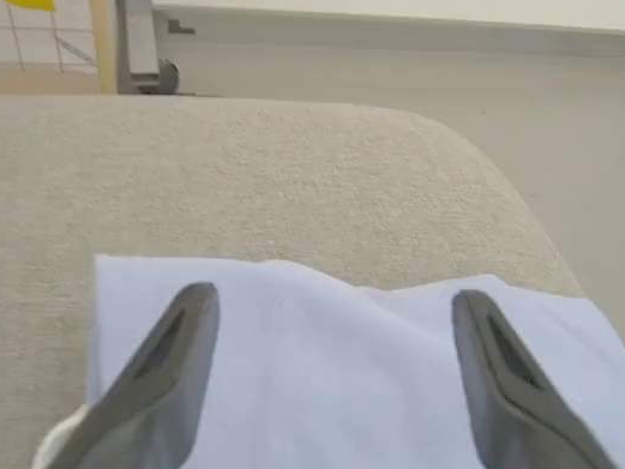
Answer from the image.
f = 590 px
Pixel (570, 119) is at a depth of 107.6 cm.
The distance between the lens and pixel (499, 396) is 8.3 cm.
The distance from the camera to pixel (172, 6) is 97.3 cm.
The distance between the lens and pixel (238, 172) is 31.4 cm.
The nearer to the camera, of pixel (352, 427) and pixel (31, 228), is pixel (352, 427).
